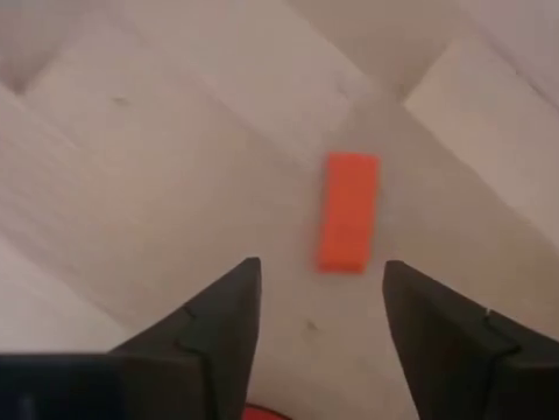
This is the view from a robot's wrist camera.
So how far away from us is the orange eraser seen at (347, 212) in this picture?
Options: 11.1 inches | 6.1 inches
6.1 inches
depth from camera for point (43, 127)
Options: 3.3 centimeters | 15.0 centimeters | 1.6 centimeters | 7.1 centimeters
15.0 centimeters
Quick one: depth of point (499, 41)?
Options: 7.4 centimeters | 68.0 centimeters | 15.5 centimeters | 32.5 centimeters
15.5 centimeters
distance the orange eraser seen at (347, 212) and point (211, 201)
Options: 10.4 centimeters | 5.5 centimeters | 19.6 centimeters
5.5 centimeters
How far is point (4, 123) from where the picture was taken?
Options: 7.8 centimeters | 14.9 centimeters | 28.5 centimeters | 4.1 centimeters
14.9 centimeters
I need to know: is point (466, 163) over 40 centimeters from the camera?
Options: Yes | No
No
